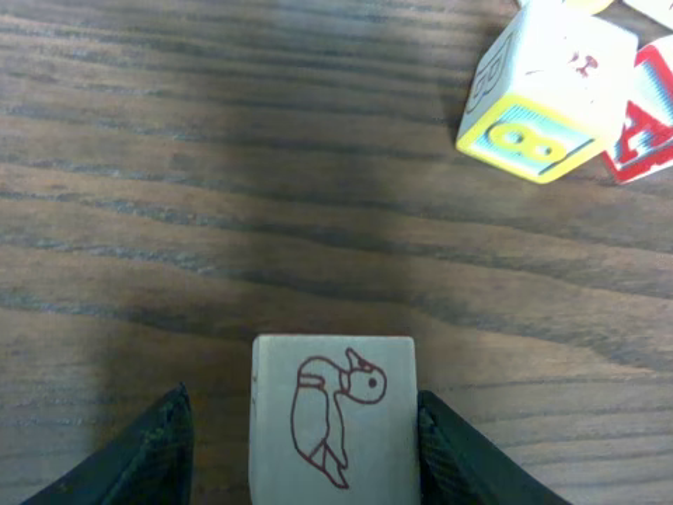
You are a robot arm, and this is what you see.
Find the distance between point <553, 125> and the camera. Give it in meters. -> About 0.116 m
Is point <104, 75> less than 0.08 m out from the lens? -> No
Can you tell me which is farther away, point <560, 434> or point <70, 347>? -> Point <560, 434>
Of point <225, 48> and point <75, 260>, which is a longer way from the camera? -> Point <225, 48>
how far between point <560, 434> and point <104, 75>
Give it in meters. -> About 0.154 m
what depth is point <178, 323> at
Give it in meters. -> About 0.108 m
